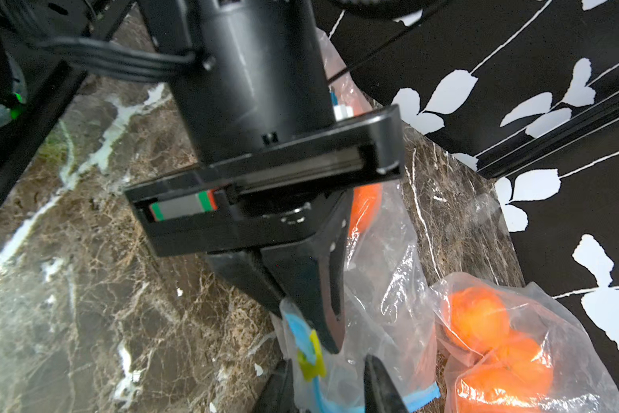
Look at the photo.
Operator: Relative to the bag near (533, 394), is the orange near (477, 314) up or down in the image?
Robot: Up.
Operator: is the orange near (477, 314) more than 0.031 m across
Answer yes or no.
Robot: Yes.
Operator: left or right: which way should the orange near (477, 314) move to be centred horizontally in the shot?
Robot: Left.
